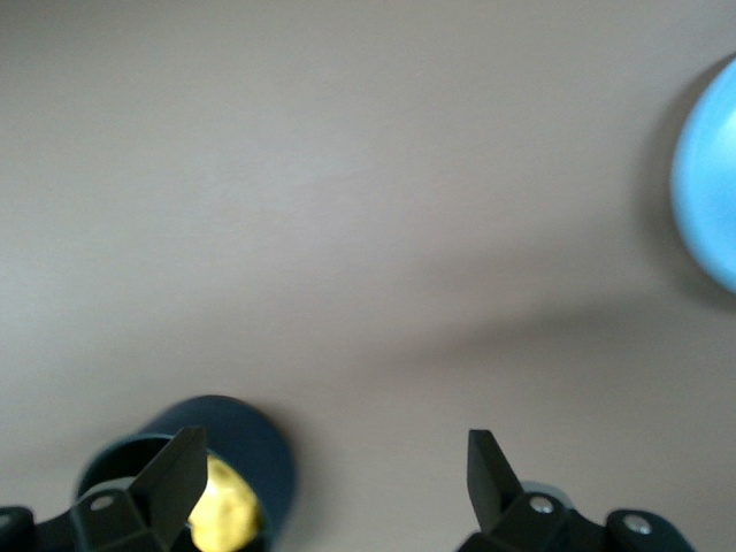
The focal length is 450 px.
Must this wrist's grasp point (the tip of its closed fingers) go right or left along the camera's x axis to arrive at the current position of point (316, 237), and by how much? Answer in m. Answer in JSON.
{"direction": "left", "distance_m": 0.035}

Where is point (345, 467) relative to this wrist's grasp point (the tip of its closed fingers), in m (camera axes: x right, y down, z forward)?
(-0.013, 0.116, 0.247)

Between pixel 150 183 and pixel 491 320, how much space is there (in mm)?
322

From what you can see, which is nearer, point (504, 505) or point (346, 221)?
point (504, 505)

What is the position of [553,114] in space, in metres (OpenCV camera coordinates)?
(0.139, -0.125, 0.338)

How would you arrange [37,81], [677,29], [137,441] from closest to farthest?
[677,29] < [137,441] < [37,81]

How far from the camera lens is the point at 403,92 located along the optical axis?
35.2 centimetres

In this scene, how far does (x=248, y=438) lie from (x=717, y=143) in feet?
1.391

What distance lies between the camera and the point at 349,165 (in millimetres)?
367

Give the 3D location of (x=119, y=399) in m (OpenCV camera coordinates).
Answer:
(-0.249, 0.120, 0.436)

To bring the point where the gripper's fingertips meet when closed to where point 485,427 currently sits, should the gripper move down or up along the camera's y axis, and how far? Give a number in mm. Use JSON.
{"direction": "down", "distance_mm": 70}

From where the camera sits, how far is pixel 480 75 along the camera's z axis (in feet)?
1.120

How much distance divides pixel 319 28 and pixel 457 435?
360mm

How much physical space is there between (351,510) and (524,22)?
440 millimetres

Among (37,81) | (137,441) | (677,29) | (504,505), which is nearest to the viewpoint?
(504,505)

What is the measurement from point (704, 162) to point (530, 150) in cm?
12.0

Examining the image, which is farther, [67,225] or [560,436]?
[67,225]

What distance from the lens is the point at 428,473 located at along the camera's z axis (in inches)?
15.71

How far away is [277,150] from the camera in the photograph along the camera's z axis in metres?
0.374

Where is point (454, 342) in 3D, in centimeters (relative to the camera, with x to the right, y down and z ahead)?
(7.1, 5.4, 37.7)

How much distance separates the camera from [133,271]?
41.2cm

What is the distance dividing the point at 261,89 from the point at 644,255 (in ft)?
1.099

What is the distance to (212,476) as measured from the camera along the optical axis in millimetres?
381

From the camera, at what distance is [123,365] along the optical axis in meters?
0.429

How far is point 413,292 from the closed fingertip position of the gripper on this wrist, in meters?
0.222

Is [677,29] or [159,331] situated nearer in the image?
[677,29]

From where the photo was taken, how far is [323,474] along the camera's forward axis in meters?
0.415
